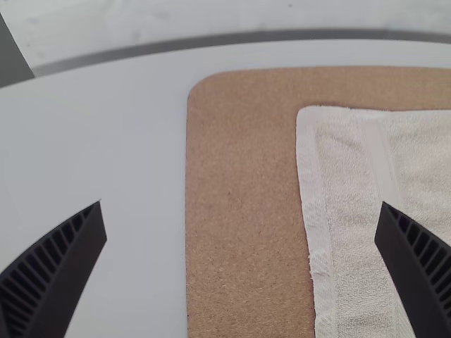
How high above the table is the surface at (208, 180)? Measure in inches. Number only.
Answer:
0.0
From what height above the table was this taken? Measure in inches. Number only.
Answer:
11.4
